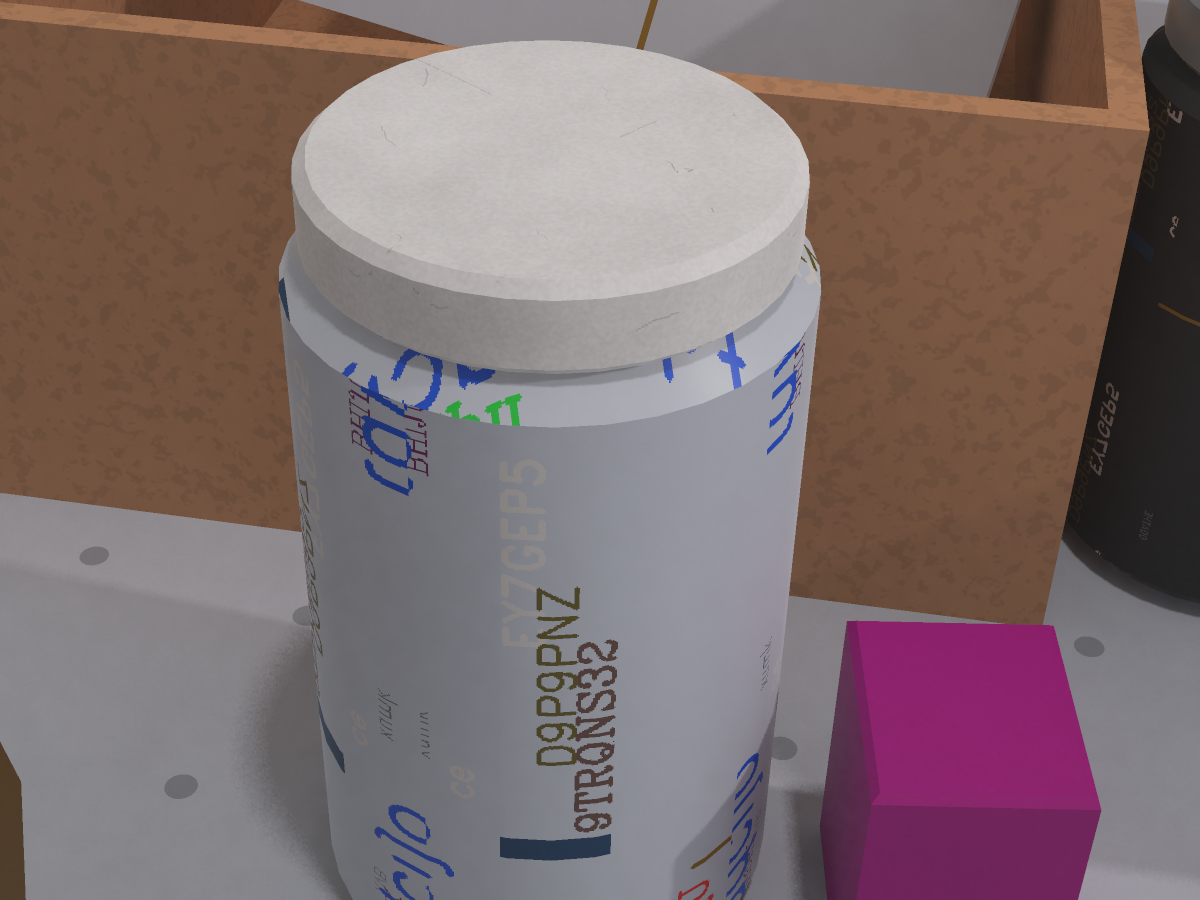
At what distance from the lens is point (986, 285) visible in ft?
1.204

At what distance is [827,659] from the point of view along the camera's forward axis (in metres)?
0.406

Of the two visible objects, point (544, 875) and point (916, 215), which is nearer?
point (544, 875)

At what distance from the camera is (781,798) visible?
375mm

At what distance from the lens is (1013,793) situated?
302mm

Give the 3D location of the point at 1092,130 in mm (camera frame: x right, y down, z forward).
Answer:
(88, -57, 344)

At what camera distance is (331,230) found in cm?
26.1

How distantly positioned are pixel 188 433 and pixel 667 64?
170mm

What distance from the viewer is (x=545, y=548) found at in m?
0.270

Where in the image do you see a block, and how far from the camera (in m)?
[955,767], 0.306 m

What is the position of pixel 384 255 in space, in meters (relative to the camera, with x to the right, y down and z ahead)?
(-0.029, -0.026, 0.255)

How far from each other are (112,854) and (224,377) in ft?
0.347

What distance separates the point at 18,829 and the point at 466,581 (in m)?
0.075

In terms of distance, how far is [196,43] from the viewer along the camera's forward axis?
0.365 m

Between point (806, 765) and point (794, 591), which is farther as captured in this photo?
point (794, 591)

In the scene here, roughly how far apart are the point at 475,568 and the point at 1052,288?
0.146m

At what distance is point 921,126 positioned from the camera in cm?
35.0

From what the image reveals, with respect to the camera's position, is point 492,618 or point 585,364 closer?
point 585,364
